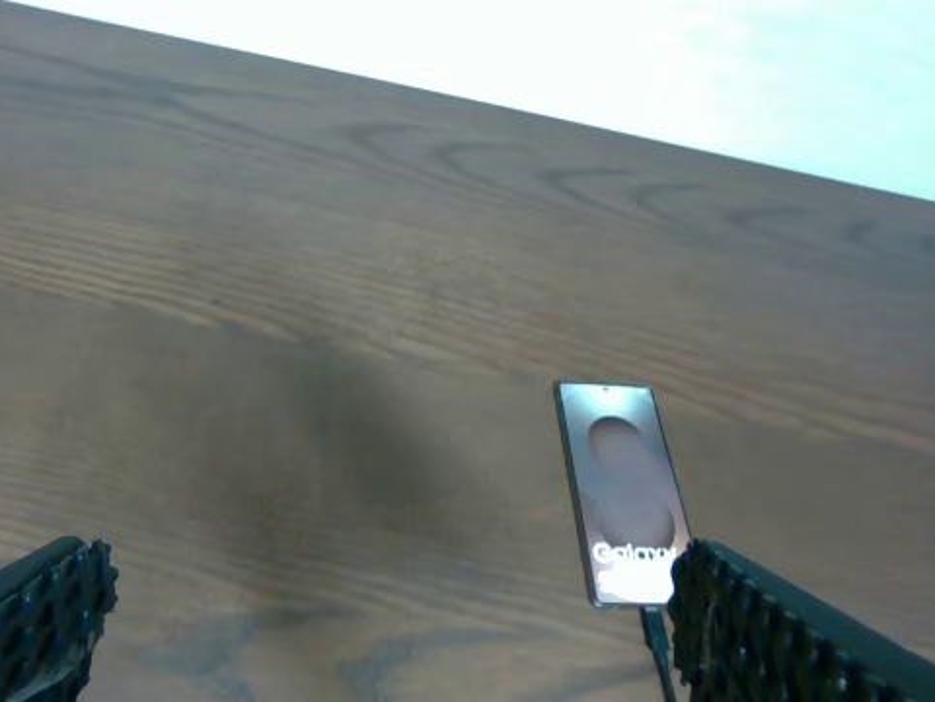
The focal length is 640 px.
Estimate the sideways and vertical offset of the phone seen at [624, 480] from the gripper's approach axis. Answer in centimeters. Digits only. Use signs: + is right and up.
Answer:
16.4, -20.6
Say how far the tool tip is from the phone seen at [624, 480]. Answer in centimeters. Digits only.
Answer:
39.2
